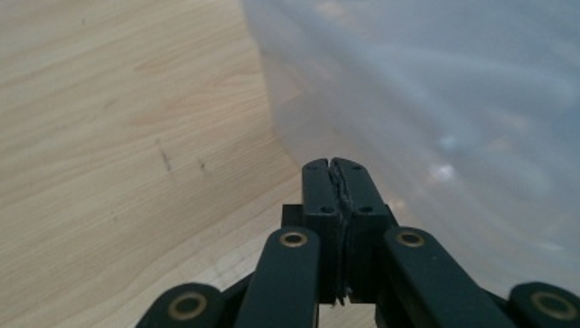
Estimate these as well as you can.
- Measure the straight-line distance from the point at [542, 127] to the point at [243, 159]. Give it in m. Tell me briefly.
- The distance from the point at [542, 127] to the point at [243, 159] is 0.214 m.
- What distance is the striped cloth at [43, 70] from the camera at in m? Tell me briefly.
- I can't tell, because I don't see any striped cloth.
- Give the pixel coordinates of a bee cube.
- I don't see any bee cube in this image.
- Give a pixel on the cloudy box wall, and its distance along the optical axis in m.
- [446, 99], 0.236 m
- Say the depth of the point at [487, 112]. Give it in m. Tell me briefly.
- From where the picture was taken, the point at [487, 112] is about 0.235 m away.
